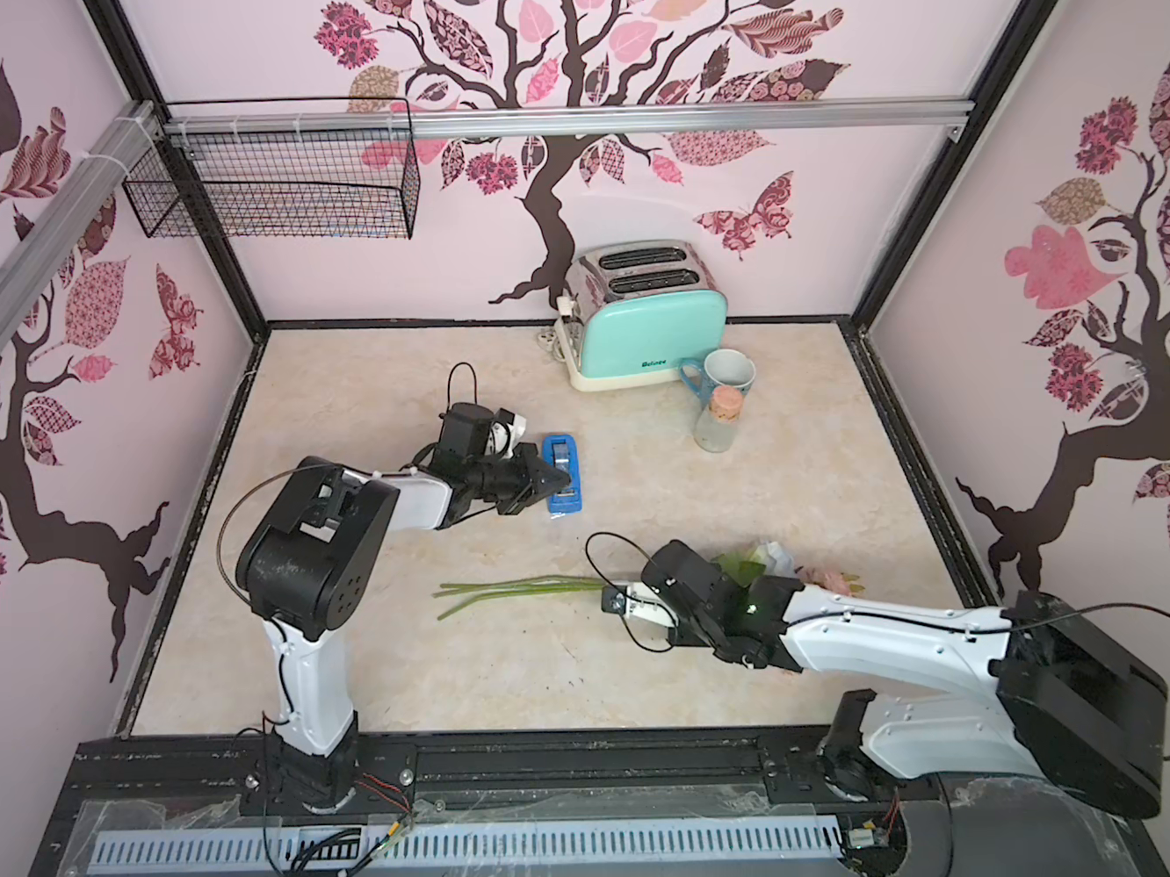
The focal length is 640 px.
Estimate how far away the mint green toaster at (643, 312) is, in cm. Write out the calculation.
Edge pixels: (643, 240), (643, 384)
Real size ≈ 24.6 cm
Apparent size = 384 - 240 = 144 px
Depth = focal length * real size / apparent size = 640 * 24.6 / 144 = 109.3 cm
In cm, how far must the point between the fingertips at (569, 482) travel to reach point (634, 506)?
12.2
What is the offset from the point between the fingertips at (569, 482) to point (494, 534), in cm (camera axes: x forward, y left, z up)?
1.9, 11.2, -8.1
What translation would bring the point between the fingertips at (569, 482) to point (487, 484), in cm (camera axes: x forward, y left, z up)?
-9.4, 11.4, 1.2
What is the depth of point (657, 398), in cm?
111.7
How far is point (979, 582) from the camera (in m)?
0.963
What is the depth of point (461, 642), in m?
0.862
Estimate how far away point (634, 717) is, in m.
0.799
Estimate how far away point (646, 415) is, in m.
1.097
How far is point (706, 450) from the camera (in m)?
1.052
